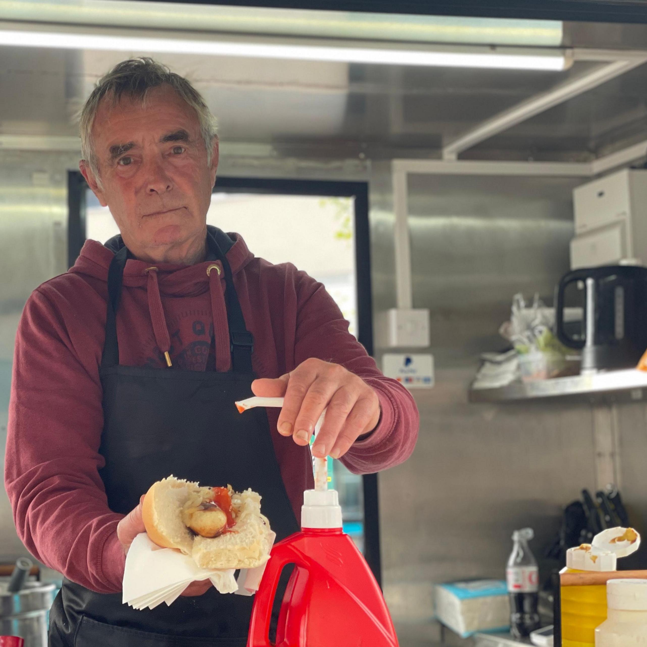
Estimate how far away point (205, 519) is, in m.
1.13
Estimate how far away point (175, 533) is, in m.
1.12
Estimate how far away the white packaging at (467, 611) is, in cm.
334.2
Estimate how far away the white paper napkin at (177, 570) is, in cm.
109.8
